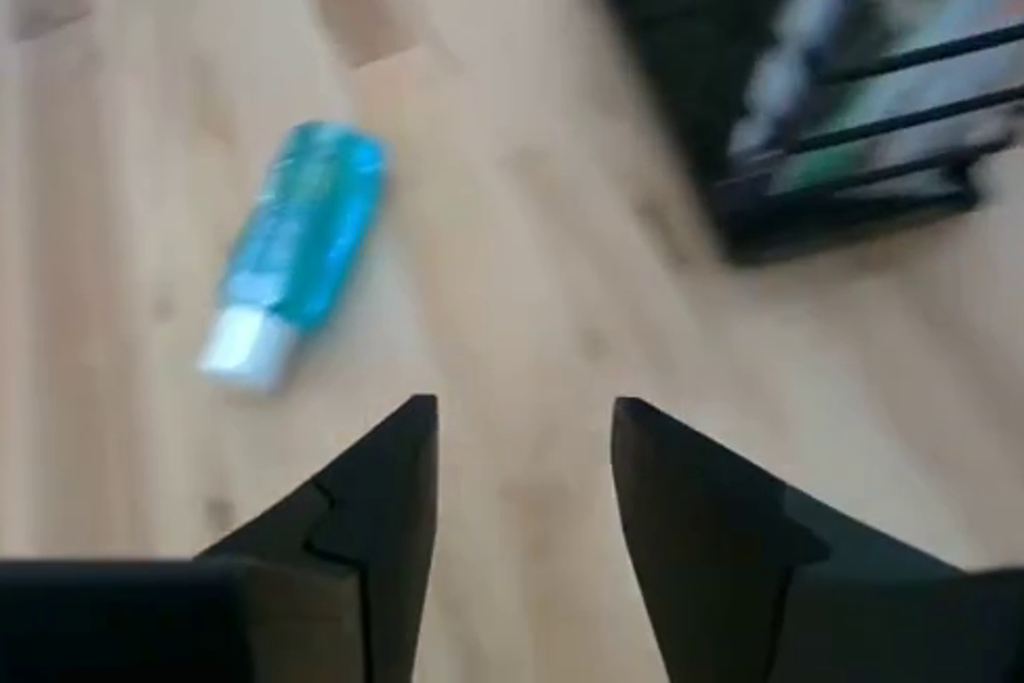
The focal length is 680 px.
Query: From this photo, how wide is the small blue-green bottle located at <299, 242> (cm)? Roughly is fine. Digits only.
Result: 4
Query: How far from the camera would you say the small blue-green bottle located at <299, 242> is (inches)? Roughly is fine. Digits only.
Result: 8
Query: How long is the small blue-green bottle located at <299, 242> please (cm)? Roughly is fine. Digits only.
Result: 9
